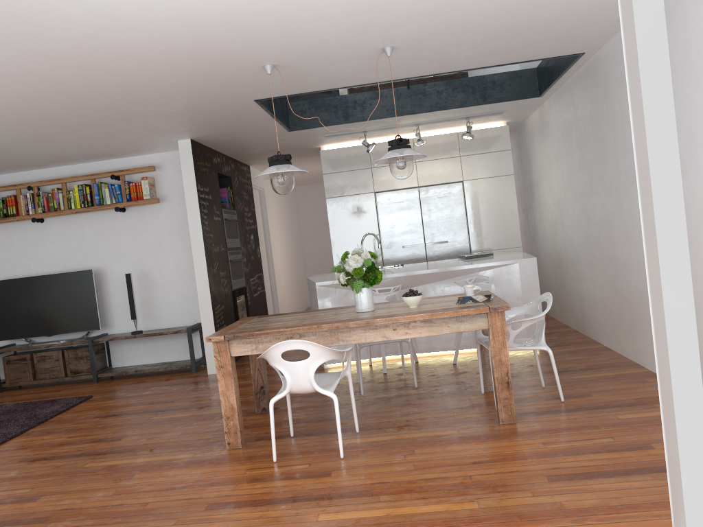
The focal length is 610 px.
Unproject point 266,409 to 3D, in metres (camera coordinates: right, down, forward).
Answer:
(-0.65, 1.12, 4.67)

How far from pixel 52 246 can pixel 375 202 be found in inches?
155

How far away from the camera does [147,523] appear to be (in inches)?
115

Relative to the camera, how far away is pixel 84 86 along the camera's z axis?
4.20 m

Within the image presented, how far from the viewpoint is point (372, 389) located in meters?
5.00

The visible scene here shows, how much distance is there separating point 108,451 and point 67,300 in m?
3.36

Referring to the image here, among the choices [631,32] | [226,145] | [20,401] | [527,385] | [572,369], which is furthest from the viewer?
[226,145]

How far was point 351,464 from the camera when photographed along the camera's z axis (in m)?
3.36

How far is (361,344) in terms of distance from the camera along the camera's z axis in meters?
4.83

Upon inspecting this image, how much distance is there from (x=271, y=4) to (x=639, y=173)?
2149 mm

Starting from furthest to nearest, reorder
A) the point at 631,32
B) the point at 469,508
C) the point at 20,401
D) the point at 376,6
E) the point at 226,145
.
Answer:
the point at 226,145 → the point at 20,401 → the point at 376,6 → the point at 469,508 → the point at 631,32

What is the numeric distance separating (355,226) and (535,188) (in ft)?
7.63

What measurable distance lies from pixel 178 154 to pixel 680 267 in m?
6.12

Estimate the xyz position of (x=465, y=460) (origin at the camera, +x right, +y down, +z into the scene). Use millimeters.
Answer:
(603, 1044, 3231)

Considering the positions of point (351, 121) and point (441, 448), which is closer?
point (441, 448)

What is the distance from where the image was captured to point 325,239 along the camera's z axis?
12.5 metres

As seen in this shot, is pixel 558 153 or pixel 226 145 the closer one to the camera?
pixel 558 153

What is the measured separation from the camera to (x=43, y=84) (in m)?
4.04

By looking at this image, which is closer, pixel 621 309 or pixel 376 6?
pixel 376 6

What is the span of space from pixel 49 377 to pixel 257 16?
533cm

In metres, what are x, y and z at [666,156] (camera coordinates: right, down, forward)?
(0.92, -0.31, 1.78)

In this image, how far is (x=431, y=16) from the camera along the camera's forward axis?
365 cm

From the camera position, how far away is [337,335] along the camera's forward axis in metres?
3.81
